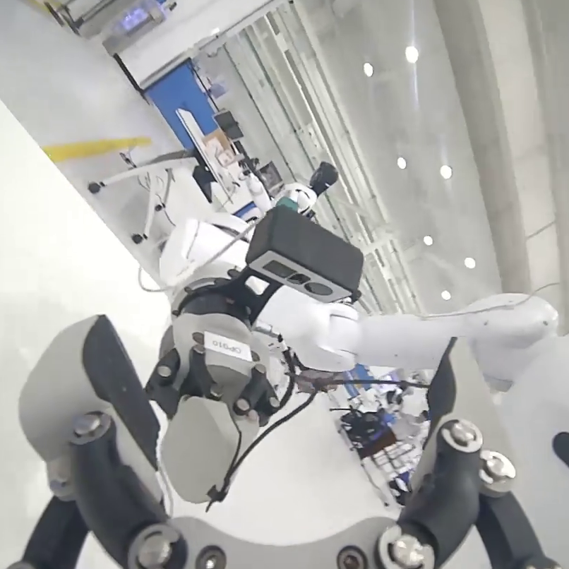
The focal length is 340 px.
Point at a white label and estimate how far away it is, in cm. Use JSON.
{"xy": [214, 342], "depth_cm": 22.6}
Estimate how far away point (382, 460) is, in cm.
486.7
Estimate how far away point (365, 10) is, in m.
4.064
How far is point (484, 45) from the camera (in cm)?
322.1
